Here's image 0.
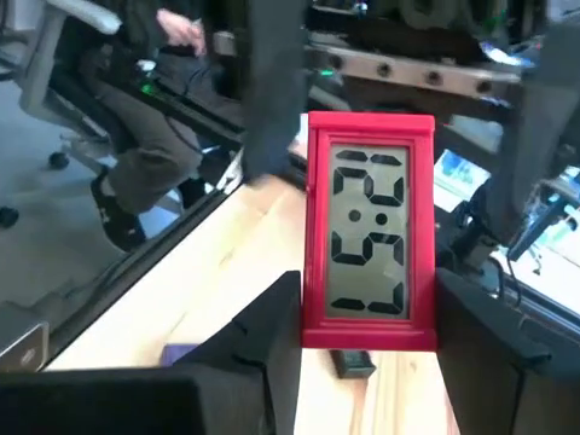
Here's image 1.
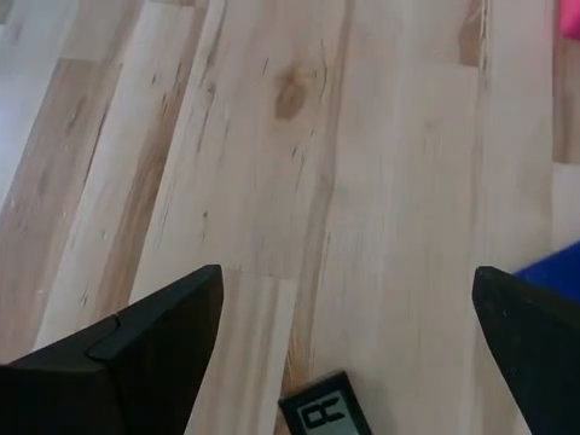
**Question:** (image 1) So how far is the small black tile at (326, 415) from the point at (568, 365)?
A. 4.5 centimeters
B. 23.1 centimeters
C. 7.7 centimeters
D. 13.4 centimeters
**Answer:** D. 13.4 centimeters

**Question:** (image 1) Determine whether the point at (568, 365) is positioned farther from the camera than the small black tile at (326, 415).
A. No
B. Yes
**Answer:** A. No

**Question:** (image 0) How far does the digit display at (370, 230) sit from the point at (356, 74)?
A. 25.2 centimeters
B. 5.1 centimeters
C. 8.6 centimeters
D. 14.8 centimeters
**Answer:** C. 8.6 centimeters

